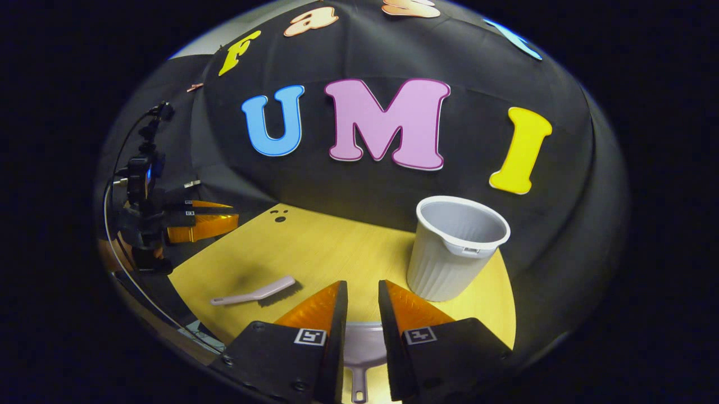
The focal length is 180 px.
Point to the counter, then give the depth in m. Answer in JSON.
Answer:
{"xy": [332, 253], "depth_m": 0.591}

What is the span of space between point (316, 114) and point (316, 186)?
0.32 meters

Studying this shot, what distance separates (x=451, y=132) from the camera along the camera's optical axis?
1.311ft

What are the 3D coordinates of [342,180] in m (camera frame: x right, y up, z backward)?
(-0.063, 0.105, -0.643)

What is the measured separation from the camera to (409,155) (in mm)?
490

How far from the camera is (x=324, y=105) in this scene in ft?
1.57

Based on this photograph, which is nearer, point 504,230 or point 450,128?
point 504,230

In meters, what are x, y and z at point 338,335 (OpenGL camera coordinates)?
(-0.012, -0.078, -0.072)

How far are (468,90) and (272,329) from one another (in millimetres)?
570

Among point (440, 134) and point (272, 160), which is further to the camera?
point (272, 160)

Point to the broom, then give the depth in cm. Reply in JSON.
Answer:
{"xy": [274, 287], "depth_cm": 37.1}

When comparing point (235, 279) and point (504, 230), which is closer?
point (504, 230)

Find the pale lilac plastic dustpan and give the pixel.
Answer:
[362, 350]

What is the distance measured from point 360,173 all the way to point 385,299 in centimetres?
52.4

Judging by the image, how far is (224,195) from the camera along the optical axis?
2.576 ft

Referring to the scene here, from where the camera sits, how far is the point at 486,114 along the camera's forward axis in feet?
1.05

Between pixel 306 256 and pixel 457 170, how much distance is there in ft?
1.88

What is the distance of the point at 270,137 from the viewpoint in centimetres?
60.7

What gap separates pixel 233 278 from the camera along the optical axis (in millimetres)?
450

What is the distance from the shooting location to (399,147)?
0.49m

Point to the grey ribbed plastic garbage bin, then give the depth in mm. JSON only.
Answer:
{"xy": [451, 247], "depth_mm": 263}
